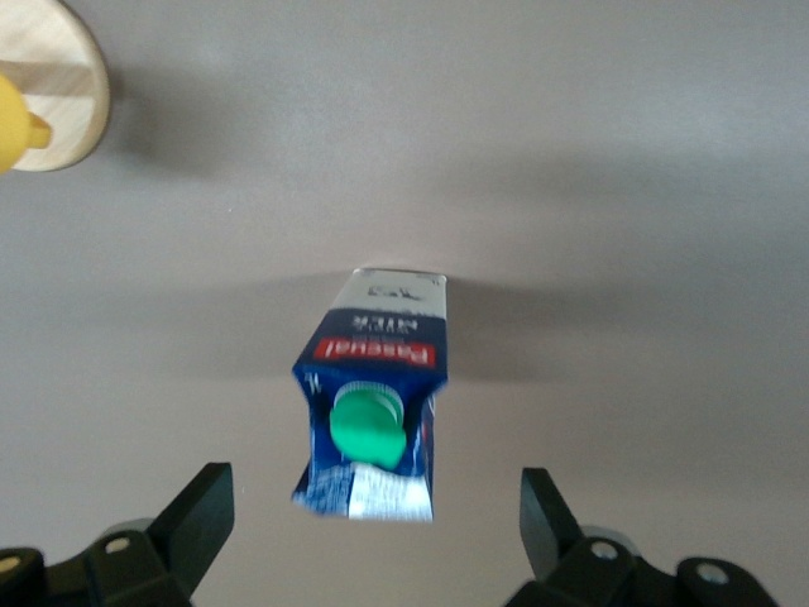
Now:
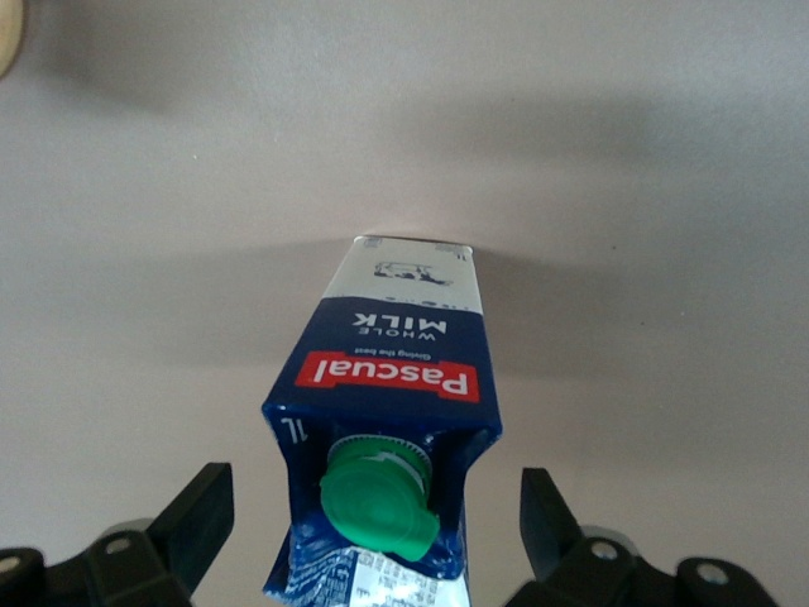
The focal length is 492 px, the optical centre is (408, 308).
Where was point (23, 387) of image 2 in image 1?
[78, 401]
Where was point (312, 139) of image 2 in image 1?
[321, 196]
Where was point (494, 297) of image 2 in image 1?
[467, 317]
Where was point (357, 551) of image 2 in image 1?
[355, 468]
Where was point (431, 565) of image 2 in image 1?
[403, 472]
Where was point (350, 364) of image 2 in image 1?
[349, 346]
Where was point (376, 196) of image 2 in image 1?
[370, 238]
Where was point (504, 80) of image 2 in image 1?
[465, 149]
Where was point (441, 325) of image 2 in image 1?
[414, 324]
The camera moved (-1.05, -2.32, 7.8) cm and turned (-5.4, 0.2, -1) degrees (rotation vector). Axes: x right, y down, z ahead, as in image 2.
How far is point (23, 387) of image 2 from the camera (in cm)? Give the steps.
Same point in image 1: (78, 401)
Lens distortion: small
With the camera's turn undone = (78, 401) rotated by (5.4, -0.2, 1) degrees = (79, 348)
Shift in x = 79 - 23 = 56 px
Pixels from centre = 79 - 408 = -329 px
Depth = (focal length * move right - pixels from centre * move ahead) / shift = (492 * (-1.05) - (-329) * 7.8) / 56 = (-516.6 - (-2566.2)) / 56 = 2049.6 / 56 = 36.6 cm
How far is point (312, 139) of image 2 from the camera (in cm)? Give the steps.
Same point in image 1: (321, 196)
Lens distortion: small
With the camera's turn undone = (321, 196) rotated by (5.4, -0.2, 1) degrees = (319, 144)
Shift in x = 319 - 312 = 7 px, too small to triangulate
Estimated depth: about 29.0 cm
